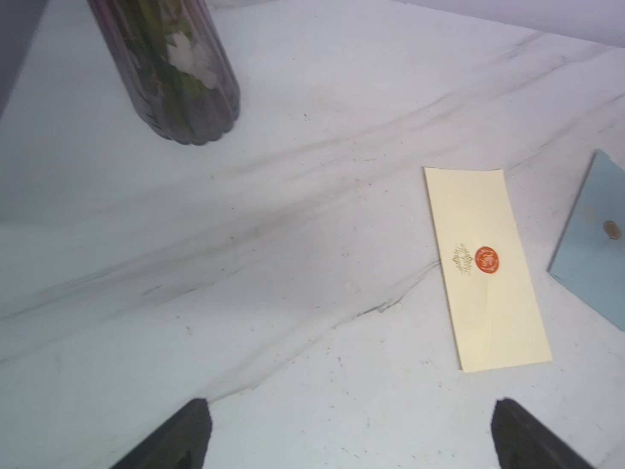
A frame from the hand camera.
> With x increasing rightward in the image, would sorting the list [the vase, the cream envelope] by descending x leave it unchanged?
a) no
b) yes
a
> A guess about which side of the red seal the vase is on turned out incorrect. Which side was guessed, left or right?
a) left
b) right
b
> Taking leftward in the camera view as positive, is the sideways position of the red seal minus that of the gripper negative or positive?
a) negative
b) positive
a
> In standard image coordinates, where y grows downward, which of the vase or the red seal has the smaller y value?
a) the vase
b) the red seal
a
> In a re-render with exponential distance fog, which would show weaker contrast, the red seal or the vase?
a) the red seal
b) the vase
a
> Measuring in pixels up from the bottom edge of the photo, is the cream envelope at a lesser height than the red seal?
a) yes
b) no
a
